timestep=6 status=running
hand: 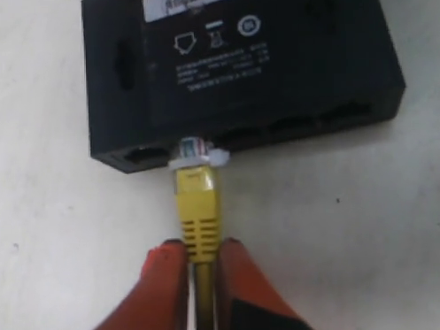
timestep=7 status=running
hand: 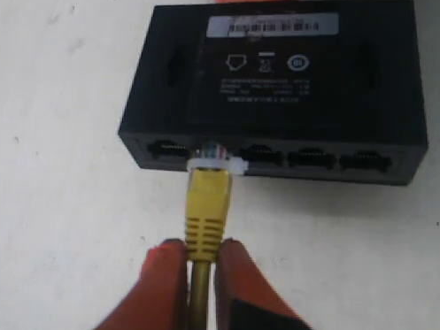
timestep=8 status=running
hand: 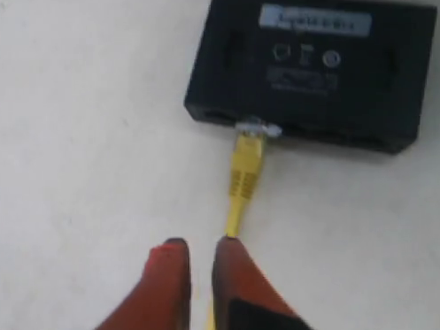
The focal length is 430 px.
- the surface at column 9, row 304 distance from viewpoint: 17.4 cm
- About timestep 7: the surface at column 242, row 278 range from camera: 9.3 cm
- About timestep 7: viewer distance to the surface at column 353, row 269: 15.1 cm
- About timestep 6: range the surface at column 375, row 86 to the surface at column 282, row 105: 2.2 cm
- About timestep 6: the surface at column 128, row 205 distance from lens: 14.4 cm
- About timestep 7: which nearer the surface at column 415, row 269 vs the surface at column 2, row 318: The surface at column 415, row 269
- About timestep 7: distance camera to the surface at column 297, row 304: 15.4 cm
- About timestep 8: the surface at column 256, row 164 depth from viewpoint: 16.3 cm
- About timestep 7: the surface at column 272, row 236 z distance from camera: 16.3 cm
